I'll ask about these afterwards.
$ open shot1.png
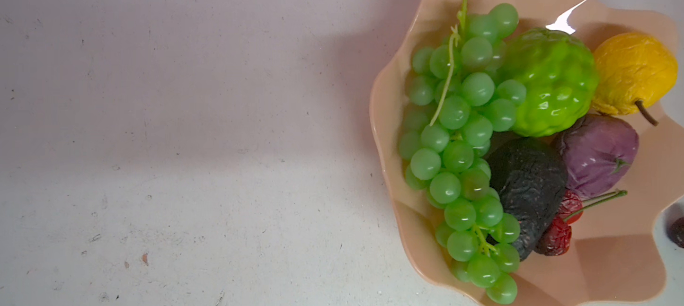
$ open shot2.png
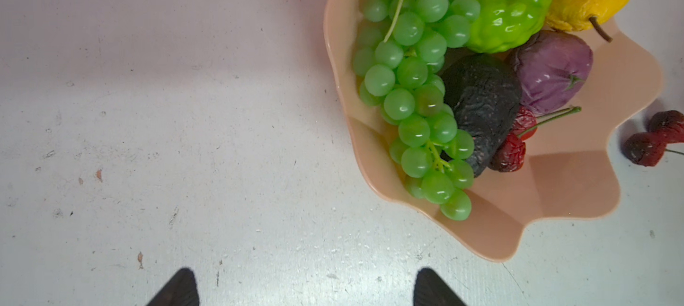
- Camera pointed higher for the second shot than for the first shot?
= no
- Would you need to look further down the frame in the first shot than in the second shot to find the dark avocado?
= yes
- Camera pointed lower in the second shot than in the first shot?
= yes
